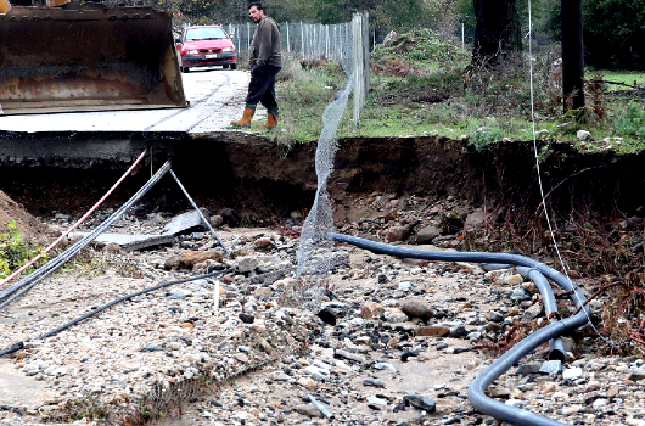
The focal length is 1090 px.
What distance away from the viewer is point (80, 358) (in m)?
7.29

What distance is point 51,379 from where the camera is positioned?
693 centimetres

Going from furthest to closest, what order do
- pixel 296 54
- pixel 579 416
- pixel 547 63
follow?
1. pixel 296 54
2. pixel 547 63
3. pixel 579 416

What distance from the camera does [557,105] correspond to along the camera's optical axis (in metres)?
12.4

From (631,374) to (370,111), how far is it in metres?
8.40

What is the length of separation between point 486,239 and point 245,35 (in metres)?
34.9

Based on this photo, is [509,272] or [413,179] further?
[413,179]

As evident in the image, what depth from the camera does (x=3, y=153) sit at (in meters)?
14.0

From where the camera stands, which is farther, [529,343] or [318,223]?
[318,223]

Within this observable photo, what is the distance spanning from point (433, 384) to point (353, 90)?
7.57 metres

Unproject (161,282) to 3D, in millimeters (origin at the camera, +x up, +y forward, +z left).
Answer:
(-607, 9698, 1387)

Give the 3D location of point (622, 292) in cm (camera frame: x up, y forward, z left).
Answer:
(-64, 852, -238)

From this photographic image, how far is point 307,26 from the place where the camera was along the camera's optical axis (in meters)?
31.8

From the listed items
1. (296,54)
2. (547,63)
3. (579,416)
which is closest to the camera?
(579,416)

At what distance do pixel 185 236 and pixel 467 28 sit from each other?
33.9 metres

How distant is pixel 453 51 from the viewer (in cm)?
2771

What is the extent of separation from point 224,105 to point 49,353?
1099 centimetres

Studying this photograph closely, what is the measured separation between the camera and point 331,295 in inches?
395

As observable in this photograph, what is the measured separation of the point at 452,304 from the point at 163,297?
2.41 metres

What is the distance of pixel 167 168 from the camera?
41.9 ft

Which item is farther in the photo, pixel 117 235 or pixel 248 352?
pixel 117 235

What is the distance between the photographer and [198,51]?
111ft

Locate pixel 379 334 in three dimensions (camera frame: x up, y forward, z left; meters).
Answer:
(-0.98, 8.90, -0.46)
